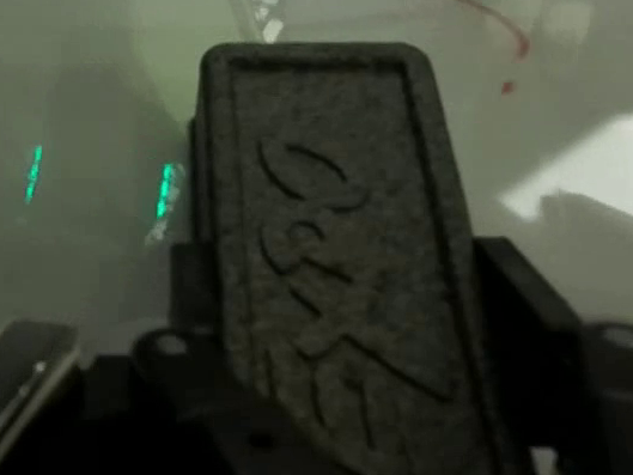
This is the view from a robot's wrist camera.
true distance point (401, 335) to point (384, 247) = 0.7 in
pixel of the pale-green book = Not in the image
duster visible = 1
